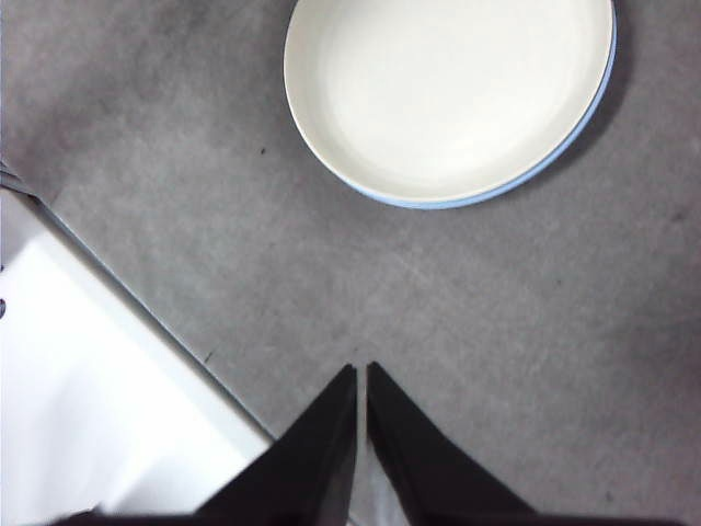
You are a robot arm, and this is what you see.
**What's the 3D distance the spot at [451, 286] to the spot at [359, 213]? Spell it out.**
eight centimetres

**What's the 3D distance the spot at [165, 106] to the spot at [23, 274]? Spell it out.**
twenty centimetres

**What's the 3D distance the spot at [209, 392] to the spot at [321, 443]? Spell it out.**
thirty centimetres

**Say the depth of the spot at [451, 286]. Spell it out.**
thirty-one centimetres

